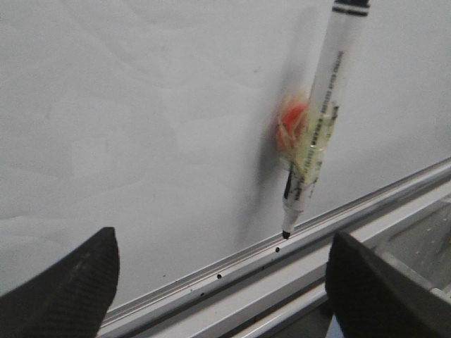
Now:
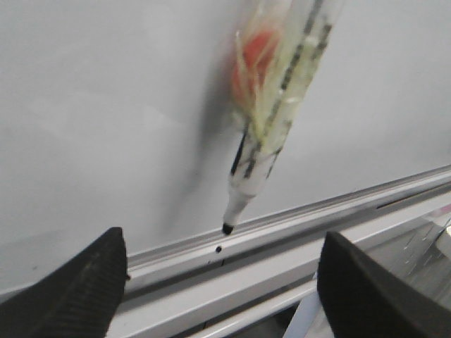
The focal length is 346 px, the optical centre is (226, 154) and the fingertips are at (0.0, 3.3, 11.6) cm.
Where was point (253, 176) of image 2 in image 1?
[301, 198]
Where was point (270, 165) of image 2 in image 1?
[311, 189]
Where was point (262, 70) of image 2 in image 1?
[298, 133]
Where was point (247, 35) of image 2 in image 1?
[284, 113]
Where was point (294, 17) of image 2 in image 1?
[314, 104]
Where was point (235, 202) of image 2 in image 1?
[290, 217]
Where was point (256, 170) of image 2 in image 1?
[302, 194]
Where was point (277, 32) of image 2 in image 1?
[305, 109]
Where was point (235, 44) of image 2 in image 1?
[277, 119]
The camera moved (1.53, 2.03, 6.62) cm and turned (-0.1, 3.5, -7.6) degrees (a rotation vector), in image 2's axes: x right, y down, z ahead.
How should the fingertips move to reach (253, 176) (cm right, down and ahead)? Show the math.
In image 1: (301, 198)
Lens distortion: small
Without the rotation = (301, 198) rotated by (0.1, -3.5, 7.6) degrees = (273, 205)
Disparity in y = 205 − 176 = 29 px
Pixels from centre = 205 − 154 = 51 px
Depth = (focal length × move down − pixels from centre × move ahead) ÷ disparity = (346 × 2.03 − 51 × 6.62) ÷ 29 = (702.38 − 337.62) ÷ 29 = 364.76 ÷ 29 = 12.6 cm
Right of the camera = (x − centre x) × depth ÷ focal length = (253 − 226) × 12.6 ÷ 346 = 1.0 cm
Down from the camera = (y − centre y) × depth ÷ focal length = (176 − 154) × 12.6 ÷ 346 = 0.8 cm
From the fingertips = (right, down, depth) − fingertips = (1.0, 0.8, 12.6) − (0.0, 3.3, 11.6) = (1.0, -2.5, 1.0) cm
Between the fingers? no
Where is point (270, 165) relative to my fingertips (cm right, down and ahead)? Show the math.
In image 1: (311, 189)
Lens distortion: small
Without the rotation = (311, 189) rotated by (0.1, -3.5, 7.6) degrees = (284, 197)
Disparity in y = 197 − 165 = 32 px
Pixels from centre = 197 − 154 = 43 px
Depth = (focal length × move down − pixels from centre × move ahead) ÷ disparity = (346 × 2.03 − 43 × 6.62) ÷ 32 = (702.38 − 284.66) ÷ 32 = 417.72 ÷ 32 = 13.1 cm
Right of the camera = (x − centre x) × depth ÷ focal length = (270 − 226) × 13.1 ÷ 346 = 1.7 cm
Down from the camera = (y − centre y) × depth ÷ focal length = (165 − 154) × 13.1 ÷ 346 = 0.4 cm
From the fingertips = (right, down, depth) − fingertips = (1.7, 0.4, 13.1) − (0.0, 3.3, 11.6) = (1.7, -2.9, 1.5) cm
Between the fingers? no
